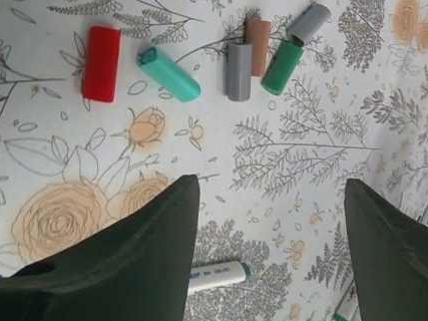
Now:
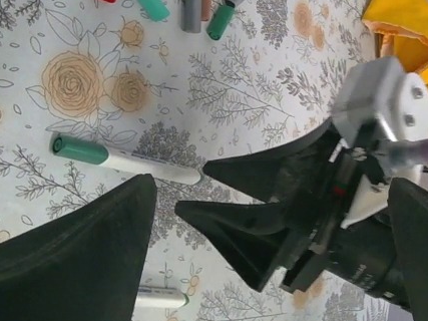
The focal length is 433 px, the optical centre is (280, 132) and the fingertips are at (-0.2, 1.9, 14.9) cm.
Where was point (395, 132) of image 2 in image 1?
out of view
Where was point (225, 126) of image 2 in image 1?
[284, 195]
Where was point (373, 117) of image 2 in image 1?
out of view
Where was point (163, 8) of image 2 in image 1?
[189, 84]
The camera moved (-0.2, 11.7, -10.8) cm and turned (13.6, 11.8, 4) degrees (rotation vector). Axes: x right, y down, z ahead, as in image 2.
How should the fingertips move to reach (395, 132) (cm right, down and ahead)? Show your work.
In image 1: out of view, so can't triangulate
Depth by eye ≈ 18.1 cm
Right of the camera = (x - centre x) · depth / focal length = (395 - 280) · 18.1 / 433 = 4.8 cm
Down from the camera = (y - centre y) · depth / focal length = (132 - 132) · 18.1 / 433 = 0.0 cm
From the fingertips = (right, down, depth) - fingertips = (4.8, 0.0, 18.1) - (-0.2, 1.9, 14.9) = (5.0, -1.9, 3.2) cm
Between the fingers? no
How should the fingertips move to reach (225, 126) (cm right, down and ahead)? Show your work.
In image 1: (284, 195)
Lens distortion: small
Corrected for the turn = (284, 195) rotated by (-13.6, -11.8, -4) degrees = (199, 311)
Disparity in y = 311 - 126 = 185 px
Pixels from centre = 311 - 132 = 179 px
Depth = (focal length · move down - pixels from centre · move ahead) / disparity = (433 · 11.7 - 179 · (-10.8)) / 185 = (5066.1 - (-1933.2)) / 185 = 6999.3 / 185 = 37.8 cm
Right of the camera = (x - centre x) · depth / focal length = (225 - 280) · 37.8 / 433 = -4.8 cm
Down from the camera = (y - centre y) · depth / focal length = (126 - 132) · 37.8 / 433 = -0.5 cm
From the fingertips = (right, down, depth) - fingertips = (-4.8, -0.5, 37.8) - (-0.2, 1.9, 14.9) = (-4.6, -2.4, 22.9) cm
Between the fingers? no
